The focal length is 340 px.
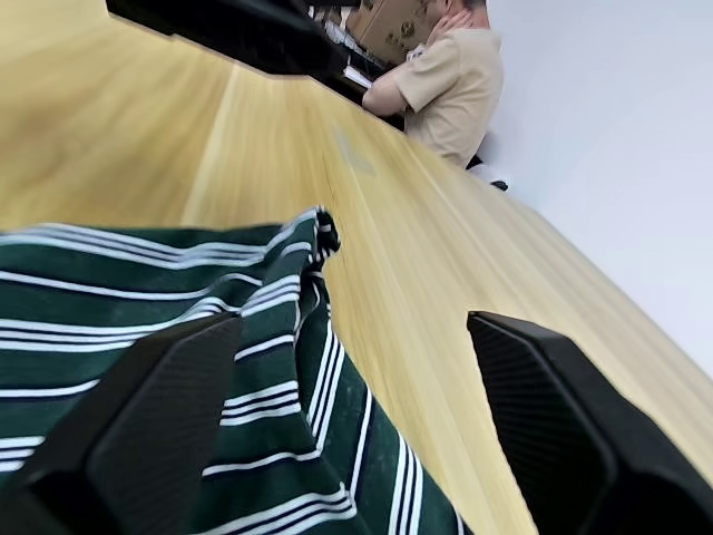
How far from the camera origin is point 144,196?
203 mm

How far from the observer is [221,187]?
0.254m

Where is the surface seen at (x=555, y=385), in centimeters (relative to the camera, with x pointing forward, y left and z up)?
(6.2, -3.6, -1.8)

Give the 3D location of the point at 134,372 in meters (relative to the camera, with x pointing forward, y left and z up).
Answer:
(0.062, 0.041, -0.016)

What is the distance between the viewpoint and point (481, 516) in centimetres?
16.1

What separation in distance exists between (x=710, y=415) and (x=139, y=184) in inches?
26.27

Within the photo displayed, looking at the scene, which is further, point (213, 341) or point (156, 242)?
point (156, 242)

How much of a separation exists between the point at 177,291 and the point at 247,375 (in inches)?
2.18

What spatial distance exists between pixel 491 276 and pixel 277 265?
297mm

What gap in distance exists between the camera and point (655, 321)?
632mm

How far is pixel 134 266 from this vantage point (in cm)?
15.6

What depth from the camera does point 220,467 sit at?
0.398 ft

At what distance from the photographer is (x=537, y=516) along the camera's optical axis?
6.7 cm

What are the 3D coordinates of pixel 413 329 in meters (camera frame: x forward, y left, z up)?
(0.247, -0.042, -0.030)

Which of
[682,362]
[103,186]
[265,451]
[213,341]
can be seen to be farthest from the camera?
[682,362]

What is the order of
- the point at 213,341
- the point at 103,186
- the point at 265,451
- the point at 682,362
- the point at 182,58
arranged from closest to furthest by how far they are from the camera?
1. the point at 213,341
2. the point at 265,451
3. the point at 103,186
4. the point at 182,58
5. the point at 682,362

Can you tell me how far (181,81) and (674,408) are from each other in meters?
0.642

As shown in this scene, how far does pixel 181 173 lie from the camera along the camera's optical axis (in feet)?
0.787

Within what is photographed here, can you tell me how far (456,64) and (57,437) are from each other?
1.049m

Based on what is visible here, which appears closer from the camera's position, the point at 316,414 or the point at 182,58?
the point at 316,414

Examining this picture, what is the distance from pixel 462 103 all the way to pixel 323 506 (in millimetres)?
1008

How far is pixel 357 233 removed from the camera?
31.2 cm

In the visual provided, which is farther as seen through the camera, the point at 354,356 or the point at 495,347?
the point at 354,356
